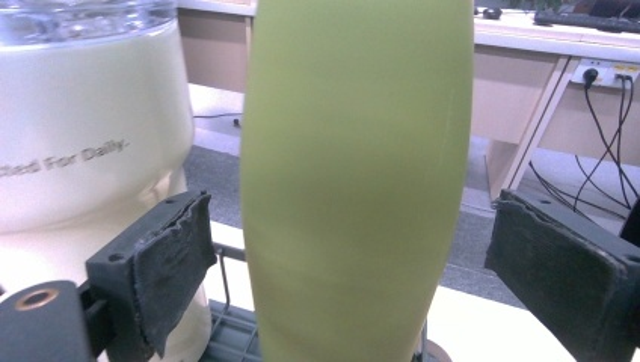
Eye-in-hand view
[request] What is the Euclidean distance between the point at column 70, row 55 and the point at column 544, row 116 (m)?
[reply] 1.459 meters
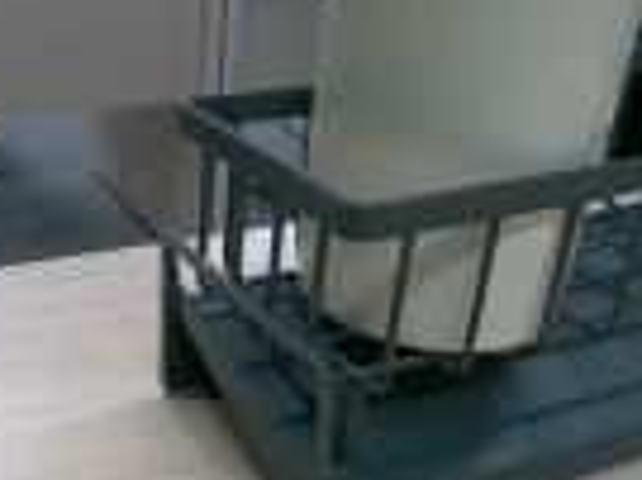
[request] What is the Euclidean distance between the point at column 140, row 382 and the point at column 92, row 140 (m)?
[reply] 1.956 meters
